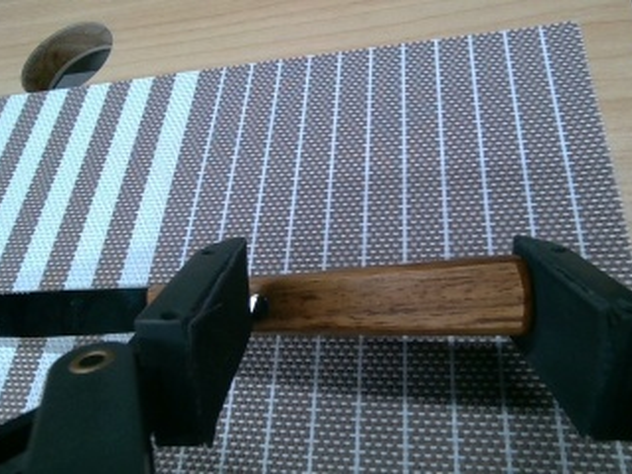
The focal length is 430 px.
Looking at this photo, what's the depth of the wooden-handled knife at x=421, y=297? 8.6 cm.
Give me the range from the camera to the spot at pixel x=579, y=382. 6.8 cm.
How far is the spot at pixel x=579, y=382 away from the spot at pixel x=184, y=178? 14.5 cm.
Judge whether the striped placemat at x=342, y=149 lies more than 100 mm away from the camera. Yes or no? Yes.
